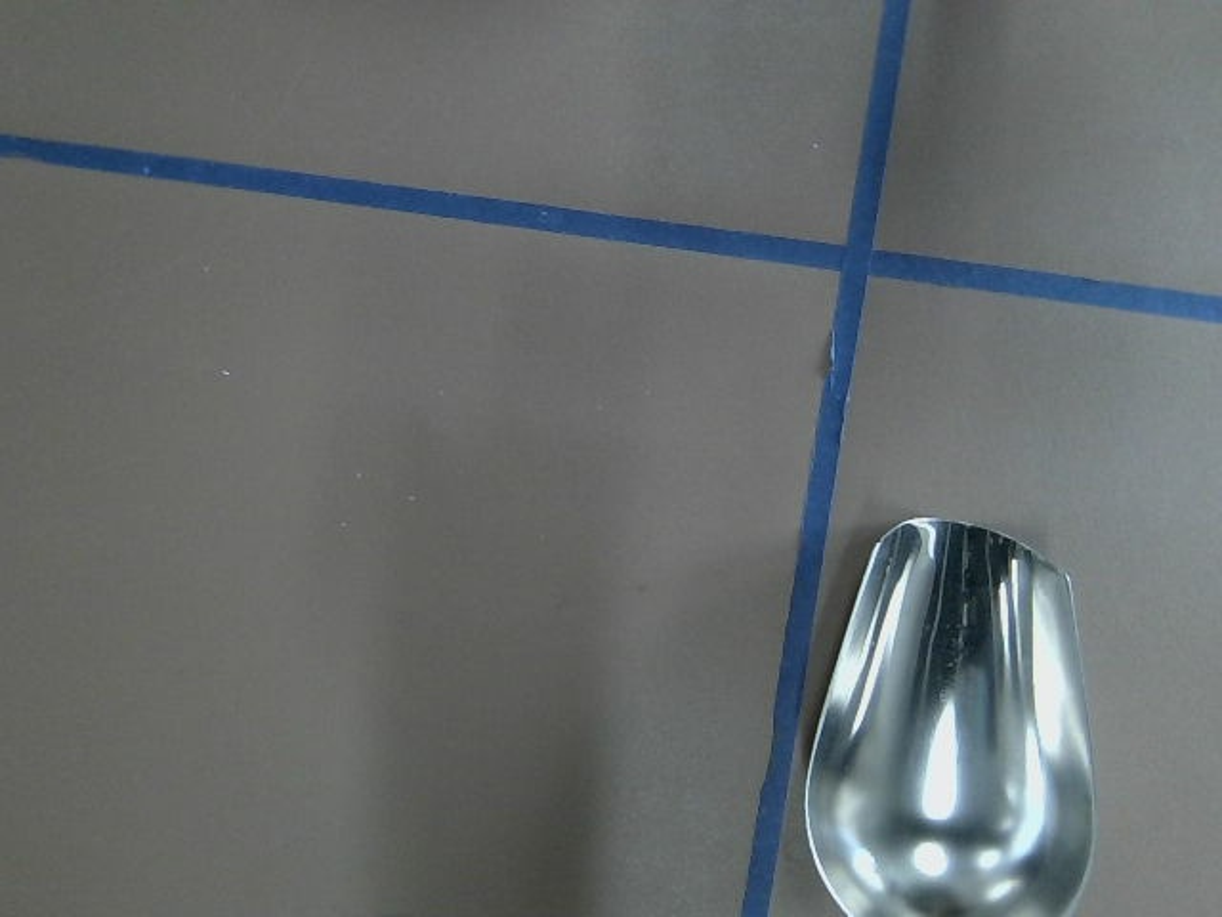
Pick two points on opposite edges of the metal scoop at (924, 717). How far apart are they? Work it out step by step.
Real size: about 9.4 cm
Opposite edges: (820, 717), (1087, 717)
Size in the image = 1087 - 820 = 267 px
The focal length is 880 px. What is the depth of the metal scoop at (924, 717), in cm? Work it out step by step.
Distance = focal length * real size / size in the image = 880 * 9.4 / 267 = 31.0 cm
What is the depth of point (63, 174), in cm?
36.0
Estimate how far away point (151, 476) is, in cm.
35.6
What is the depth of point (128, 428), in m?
0.36
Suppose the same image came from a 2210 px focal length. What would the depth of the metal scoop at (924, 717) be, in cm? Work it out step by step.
Distance = focal length * real size / size in the image = 2210 * 9.4 / 267 = 77.8 cm
